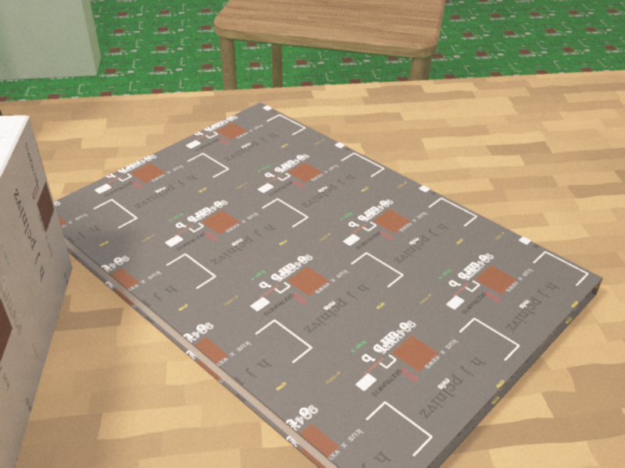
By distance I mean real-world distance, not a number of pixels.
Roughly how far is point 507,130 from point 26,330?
28.3 cm

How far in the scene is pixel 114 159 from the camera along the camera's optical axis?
0.377 meters

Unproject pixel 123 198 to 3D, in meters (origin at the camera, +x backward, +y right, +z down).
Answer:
(-0.333, -0.090, -0.017)

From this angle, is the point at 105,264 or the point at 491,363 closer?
the point at 491,363

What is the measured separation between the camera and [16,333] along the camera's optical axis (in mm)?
239

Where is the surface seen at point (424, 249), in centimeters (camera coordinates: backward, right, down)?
(-30.7, 4.9, 0.7)

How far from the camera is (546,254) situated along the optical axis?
305 mm

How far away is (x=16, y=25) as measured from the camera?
2.014 meters

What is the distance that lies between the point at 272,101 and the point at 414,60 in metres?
0.940

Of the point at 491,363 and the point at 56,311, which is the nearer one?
the point at 491,363

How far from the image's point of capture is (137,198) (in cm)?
33.3

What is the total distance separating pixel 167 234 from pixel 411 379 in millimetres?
129

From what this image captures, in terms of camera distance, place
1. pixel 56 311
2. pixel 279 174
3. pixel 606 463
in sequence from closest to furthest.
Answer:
pixel 606 463, pixel 56 311, pixel 279 174

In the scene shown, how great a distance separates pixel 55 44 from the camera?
2.064 meters

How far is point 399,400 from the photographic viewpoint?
0.245 m

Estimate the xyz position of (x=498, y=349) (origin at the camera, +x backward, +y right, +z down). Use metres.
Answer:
(-0.263, 0.071, 0.044)

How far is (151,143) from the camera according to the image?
390 mm

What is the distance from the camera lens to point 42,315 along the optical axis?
267mm

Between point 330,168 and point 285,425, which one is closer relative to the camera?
point 285,425

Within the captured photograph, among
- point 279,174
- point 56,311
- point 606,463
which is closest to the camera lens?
point 606,463

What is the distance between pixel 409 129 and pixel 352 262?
13.4 centimetres

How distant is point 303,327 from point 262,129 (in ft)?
0.483

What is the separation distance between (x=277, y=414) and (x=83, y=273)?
12.1 centimetres
